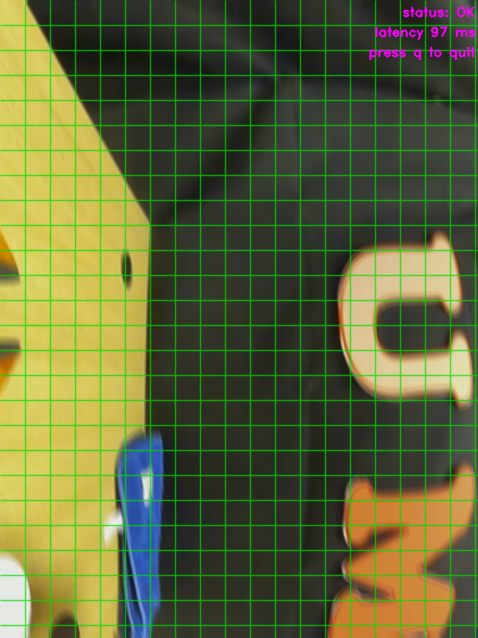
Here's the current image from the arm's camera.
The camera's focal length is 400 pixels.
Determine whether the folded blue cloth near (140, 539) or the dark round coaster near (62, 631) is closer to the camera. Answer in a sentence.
Measured from the camera, the closer of the folded blue cloth near (140, 539) and the dark round coaster near (62, 631) is the dark round coaster.
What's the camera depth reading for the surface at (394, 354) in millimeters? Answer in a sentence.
The z-distance from the camera to the surface at (394, 354) is 652 millimeters.
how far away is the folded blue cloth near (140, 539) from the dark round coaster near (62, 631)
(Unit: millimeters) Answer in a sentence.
From the dark round coaster near (62, 631) to the folded blue cloth near (140, 539) it is 253 millimeters.
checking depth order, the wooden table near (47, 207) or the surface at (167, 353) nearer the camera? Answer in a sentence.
Looking at the wooden table near (47, 207) and the surface at (167, 353), the camera sits closer to the wooden table near (47, 207).
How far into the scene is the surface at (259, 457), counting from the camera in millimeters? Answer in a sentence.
The distance between the lens and the surface at (259, 457) is 638 millimeters.
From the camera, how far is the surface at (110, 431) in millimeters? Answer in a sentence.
The surface at (110, 431) appears at a camera distance of 529 millimeters.
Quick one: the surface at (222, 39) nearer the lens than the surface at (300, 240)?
yes
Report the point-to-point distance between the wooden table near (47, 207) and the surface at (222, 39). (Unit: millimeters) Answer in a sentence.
The estimated distance from the surface at (222, 39) to the wooden table near (47, 207) is 470 millimeters.
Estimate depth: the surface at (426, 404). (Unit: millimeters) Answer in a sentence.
The range from the camera to the surface at (426, 404) is 623 millimeters.
